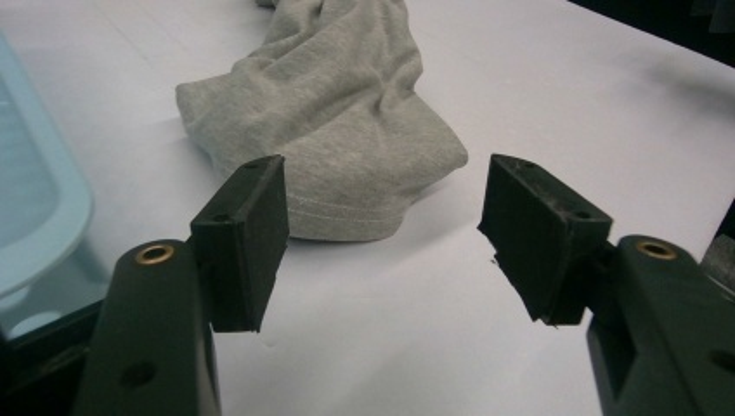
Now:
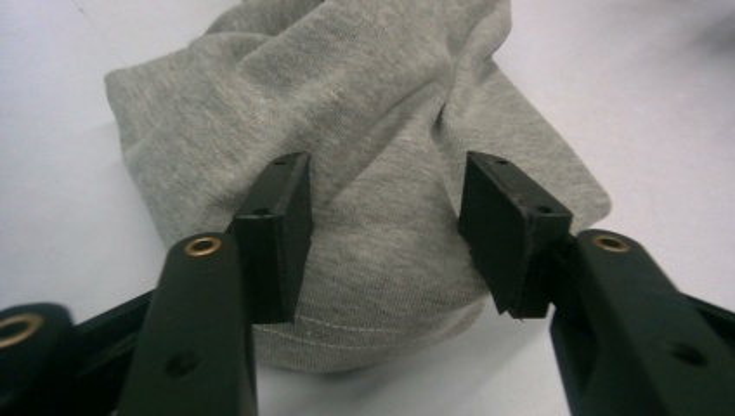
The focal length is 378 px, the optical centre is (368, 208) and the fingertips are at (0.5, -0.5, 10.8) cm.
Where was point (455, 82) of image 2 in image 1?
[385, 92]
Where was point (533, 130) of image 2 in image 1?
[431, 119]
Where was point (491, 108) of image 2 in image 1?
[409, 110]
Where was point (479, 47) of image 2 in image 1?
[401, 77]
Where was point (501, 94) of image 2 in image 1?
[416, 104]
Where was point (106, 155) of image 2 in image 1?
[167, 136]
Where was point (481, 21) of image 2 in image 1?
[402, 66]
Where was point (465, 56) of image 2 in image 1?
[392, 80]
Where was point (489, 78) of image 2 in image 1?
[409, 97]
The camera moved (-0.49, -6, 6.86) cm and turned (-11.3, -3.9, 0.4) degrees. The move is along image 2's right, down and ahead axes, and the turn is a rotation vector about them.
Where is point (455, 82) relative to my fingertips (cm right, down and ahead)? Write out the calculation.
Match in image 1: (385, 92)
Lens distortion: small
With the camera's turn undone = (385, 92) rotated by (11.3, 3.9, -0.4) degrees = (412, 3)
Shift in y = 3 - 82 = -79 px
Pixels from centre = 3 - 208 = -205 px
Depth = (focal length × move down - pixels from centre × move ahead) / shift = (378 × (-6) - (-205) × 6.86) / (-79) = (-2268 - (-1406.3)) / (-79) = -861.7 / (-79) = 10.9 cm
Right of the camera = (x - centre x) × depth / focal length = (455 - 368) × 10.9 / 378 = 2.5 cm
Down from the camera = (y - centre y) × depth / focal length = (82 - 208) × 10.9 / 378 = -3.6 cm
Offset = (right, down, depth) - fingertips = (2.5, -3.6, 10.9) - (0.5, -0.5, 10.8) = (2.0, -3.1, 0.1) cm
Between the fingers? no
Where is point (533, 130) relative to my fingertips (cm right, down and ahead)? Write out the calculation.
Match in image 1: (431, 119)
Lens distortion: small
With the camera's turn undone = (431, 119) rotated by (11.3, 3.9, -0.4) degrees = (462, 33)
Shift in y = 33 - 130 = -97 px
Pixels from centre = 33 - 208 = -175 px
Depth = (focal length × move down - pixels from centre × move ahead) / shift = (378 × (-6) - (-175) × 6.86) / (-97) = (-2268 - (-1200.5)) / (-97) = -1067.5 / (-97) = 11.0 cm
Right of the camera = (x - centre x) × depth / focal length = (533 - 368) × 11.0 / 378 = 4.8 cm
Down from the camera = (y - centre y) × depth / focal length = (130 - 208) × 11.0 / 378 = -2.3 cm
Offset = (right, down, depth) - fingertips = (4.8, -2.3, 11.0) - (0.5, -0.5, 10.8) = (4.3, -1.8, 0.2) cm
Between the fingers? maybe
